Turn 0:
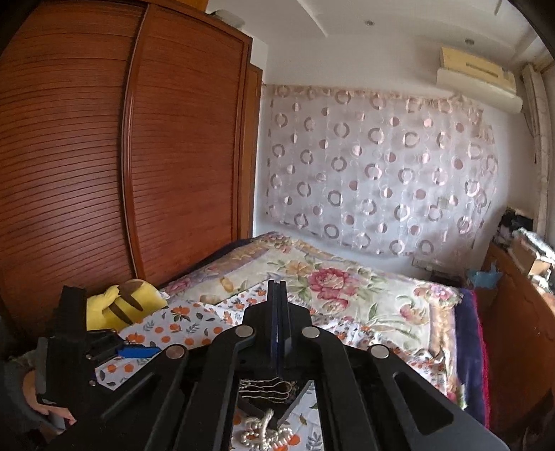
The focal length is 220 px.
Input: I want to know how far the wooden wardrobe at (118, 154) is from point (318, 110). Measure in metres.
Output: 1.75
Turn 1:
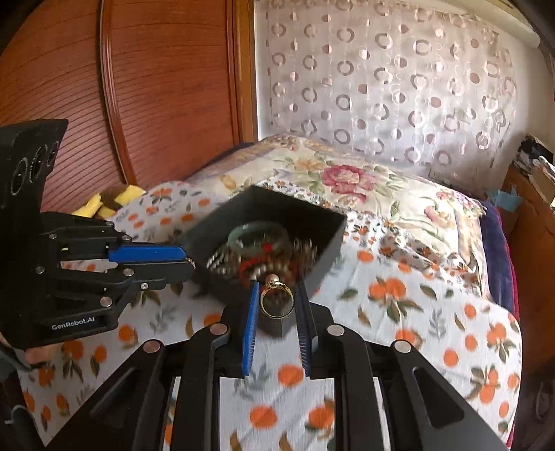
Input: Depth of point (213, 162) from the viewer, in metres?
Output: 1.10
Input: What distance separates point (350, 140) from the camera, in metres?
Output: 1.80
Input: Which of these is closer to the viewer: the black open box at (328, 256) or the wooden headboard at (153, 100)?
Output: black open box
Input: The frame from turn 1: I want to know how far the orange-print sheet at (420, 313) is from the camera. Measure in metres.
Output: 0.18
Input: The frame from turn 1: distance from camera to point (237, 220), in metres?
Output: 0.27
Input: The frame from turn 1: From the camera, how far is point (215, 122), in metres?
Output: 1.06
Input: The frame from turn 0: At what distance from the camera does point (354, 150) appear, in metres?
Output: 1.80
